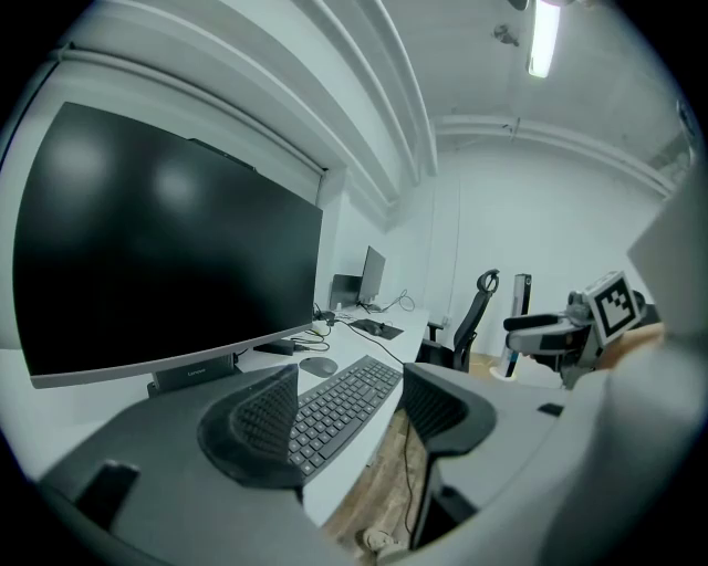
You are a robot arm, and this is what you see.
From this vantage point, how far off is the spot at <355, 134>? I need it in millimetres.
Answer: 977mm
Depth of the spot at <287, 391> from the viewer? I need it in millimetres.
Answer: 75mm
Find a keyboard and give the pixel.
Answer: <337, 402>
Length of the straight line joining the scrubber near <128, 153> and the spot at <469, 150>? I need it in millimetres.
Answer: Not found
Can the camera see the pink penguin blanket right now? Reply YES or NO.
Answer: NO
